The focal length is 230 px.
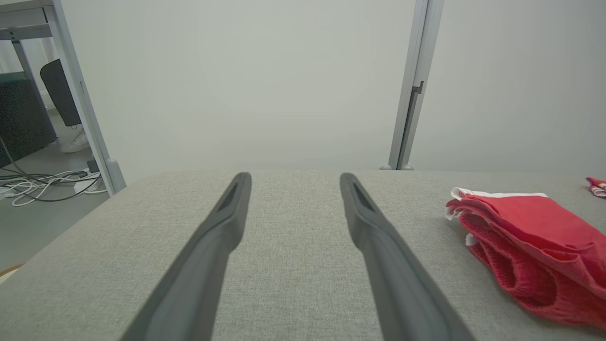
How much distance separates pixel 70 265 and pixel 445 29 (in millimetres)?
876

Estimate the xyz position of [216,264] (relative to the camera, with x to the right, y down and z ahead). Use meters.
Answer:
(-0.025, 0.029, 0.067)

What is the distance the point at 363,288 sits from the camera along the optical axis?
0.741 feet

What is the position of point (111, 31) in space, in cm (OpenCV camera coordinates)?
(-57.3, -39.0, 66.1)

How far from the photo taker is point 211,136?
2.574ft

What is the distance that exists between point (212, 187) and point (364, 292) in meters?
0.309

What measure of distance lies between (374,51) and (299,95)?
0.791 feet

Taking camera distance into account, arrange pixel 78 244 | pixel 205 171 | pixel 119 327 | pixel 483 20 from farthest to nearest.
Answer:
pixel 483 20, pixel 205 171, pixel 78 244, pixel 119 327

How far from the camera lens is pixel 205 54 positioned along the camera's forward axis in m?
0.670

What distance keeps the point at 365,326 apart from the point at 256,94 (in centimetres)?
65.5

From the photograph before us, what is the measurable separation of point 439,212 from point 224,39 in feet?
2.215

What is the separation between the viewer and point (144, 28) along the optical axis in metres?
0.649

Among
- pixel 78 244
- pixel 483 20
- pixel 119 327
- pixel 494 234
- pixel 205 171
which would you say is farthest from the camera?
pixel 483 20

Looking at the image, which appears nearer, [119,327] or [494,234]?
[119,327]

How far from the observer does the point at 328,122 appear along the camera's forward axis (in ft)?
2.402

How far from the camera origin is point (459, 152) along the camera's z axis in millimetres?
746

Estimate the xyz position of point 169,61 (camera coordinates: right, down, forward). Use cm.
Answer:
(-40.3, -30.5, 68.7)

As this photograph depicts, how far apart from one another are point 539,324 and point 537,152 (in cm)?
79.0

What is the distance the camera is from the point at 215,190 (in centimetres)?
40.4

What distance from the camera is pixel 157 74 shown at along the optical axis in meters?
0.707

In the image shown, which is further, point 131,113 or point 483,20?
point 131,113

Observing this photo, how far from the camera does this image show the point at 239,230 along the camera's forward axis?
8.1cm
